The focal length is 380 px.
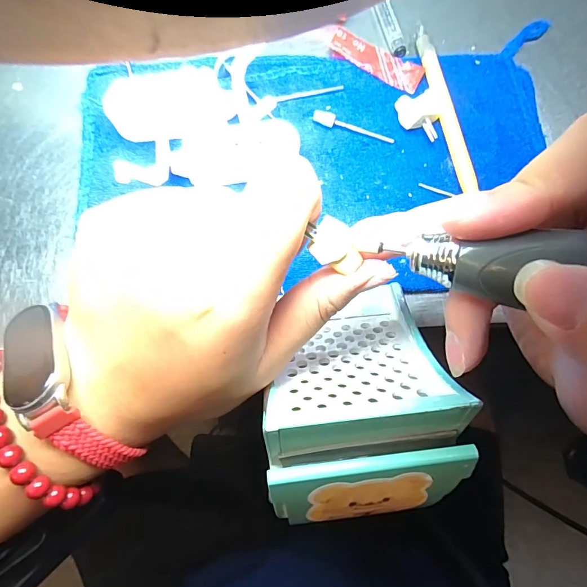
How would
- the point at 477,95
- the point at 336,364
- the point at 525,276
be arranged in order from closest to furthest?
the point at 525,276 < the point at 336,364 < the point at 477,95

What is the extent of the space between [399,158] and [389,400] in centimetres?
14.5

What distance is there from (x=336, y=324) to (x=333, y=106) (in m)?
0.13

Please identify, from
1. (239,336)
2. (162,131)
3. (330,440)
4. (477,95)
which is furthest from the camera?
(477,95)

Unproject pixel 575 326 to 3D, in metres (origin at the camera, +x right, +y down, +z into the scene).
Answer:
(0.065, 0.008, 0.087)

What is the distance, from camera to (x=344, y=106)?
227mm

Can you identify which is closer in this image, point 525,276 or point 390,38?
point 525,276

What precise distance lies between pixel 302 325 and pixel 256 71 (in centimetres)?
17.8

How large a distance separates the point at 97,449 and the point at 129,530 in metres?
0.32

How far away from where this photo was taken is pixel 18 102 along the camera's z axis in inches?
8.85

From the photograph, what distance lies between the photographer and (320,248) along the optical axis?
4.84 inches

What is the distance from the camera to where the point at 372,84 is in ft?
0.76

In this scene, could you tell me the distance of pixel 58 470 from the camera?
5.67 inches

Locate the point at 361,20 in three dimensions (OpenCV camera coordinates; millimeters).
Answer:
(44, -176, 243)

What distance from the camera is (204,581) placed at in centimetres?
35.7

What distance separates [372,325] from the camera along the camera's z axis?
0.19 m

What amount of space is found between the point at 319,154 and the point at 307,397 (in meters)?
0.14

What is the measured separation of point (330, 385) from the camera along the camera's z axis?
156 mm

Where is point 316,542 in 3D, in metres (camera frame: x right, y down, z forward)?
(0.022, 0.240, 0.363)

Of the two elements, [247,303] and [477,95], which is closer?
[247,303]

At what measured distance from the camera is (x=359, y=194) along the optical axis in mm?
216

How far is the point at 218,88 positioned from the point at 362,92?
8.7cm

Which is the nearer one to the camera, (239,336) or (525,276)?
(525,276)
